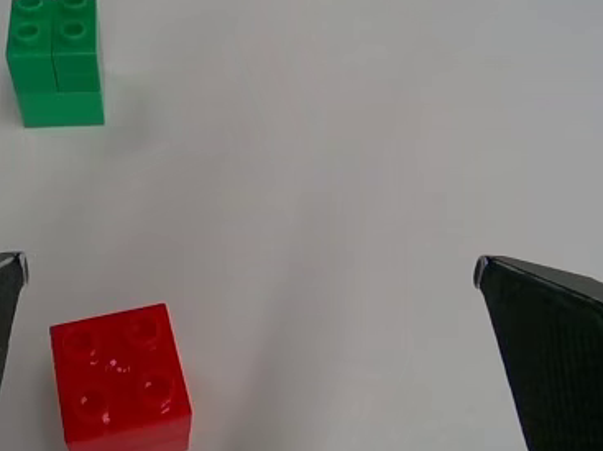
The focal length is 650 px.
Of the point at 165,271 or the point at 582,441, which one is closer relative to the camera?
the point at 582,441

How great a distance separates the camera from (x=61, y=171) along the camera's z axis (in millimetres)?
224

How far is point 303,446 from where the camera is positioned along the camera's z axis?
18.6cm

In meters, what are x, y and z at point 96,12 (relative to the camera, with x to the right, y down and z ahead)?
(-0.070, -0.073, 0.214)

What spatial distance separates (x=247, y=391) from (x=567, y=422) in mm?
121

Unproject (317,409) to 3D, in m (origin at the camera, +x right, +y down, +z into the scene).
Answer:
(0.004, 0.054, 0.193)

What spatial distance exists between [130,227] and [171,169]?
0.028m

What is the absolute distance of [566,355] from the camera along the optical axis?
0.083 m

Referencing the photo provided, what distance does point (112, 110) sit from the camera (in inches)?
9.54

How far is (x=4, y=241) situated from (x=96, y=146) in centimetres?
5.0

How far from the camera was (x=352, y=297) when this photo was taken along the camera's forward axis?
0.214m

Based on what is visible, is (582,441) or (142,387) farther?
(142,387)

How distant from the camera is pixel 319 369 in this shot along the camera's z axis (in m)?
0.199

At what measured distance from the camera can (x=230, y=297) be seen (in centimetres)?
20.7

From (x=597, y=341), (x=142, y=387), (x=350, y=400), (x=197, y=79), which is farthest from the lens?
(x=197, y=79)

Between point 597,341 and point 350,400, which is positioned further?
point 350,400

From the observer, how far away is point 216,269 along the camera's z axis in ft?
0.694

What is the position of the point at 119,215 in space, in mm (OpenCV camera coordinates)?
(-63, -3, 217)

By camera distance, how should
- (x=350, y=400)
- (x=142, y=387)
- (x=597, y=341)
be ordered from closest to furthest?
1. (x=597, y=341)
2. (x=142, y=387)
3. (x=350, y=400)

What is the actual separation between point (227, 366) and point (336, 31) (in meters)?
0.159

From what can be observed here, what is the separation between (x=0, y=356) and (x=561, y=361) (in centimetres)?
7.4

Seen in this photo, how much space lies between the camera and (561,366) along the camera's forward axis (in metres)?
0.084
